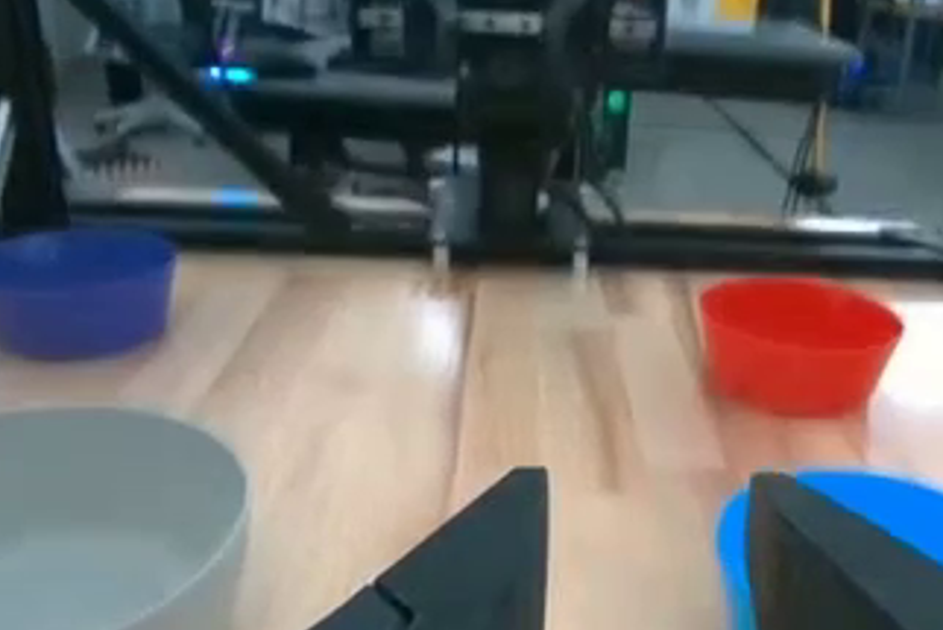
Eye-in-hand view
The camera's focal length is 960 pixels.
Can I get the width of the red bowl @ (792, 356)?
[A] 10 centimeters
[B] 3 centimeters
[C] 19 centimeters
[D] 6 centimeters
A
Distance of the pale grey bowl @ (4, 552) from the lens?
[A] 9 centimeters
[B] 18 centimeters
[C] 36 centimeters
[D] 4 centimeters
C
